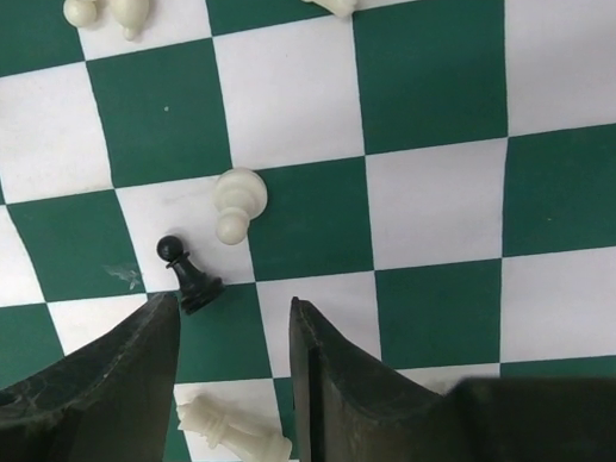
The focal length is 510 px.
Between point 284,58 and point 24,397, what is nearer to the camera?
point 24,397

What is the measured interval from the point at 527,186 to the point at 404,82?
4.5 centimetres

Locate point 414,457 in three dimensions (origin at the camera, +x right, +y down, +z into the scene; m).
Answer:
(0.009, 0.020, 0.046)

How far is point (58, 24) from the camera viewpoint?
135 mm

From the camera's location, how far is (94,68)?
0.139m

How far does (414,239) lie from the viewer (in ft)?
0.507

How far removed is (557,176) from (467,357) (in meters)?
0.062

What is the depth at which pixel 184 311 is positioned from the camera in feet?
0.545

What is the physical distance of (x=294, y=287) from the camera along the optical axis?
0.530 ft

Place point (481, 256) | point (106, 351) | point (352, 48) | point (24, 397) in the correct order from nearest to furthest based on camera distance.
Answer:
1. point (24, 397)
2. point (106, 351)
3. point (352, 48)
4. point (481, 256)

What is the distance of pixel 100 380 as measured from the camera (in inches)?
3.19

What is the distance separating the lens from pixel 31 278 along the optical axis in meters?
0.163

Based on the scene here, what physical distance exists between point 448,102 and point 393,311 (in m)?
0.064

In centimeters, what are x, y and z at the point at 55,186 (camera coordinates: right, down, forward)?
(-7.8, -1.4, 15.1)

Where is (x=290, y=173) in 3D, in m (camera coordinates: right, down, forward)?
(-0.006, -0.016, 0.148)

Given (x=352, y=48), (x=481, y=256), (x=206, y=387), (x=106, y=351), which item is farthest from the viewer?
(x=206, y=387)

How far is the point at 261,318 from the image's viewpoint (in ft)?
0.545

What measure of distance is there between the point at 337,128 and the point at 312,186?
0.018 metres

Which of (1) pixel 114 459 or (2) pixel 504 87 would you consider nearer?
(1) pixel 114 459

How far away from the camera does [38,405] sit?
6.8 cm

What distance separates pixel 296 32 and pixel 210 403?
0.125 m

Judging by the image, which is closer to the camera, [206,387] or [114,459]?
[114,459]

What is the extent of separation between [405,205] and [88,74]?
3.84 inches
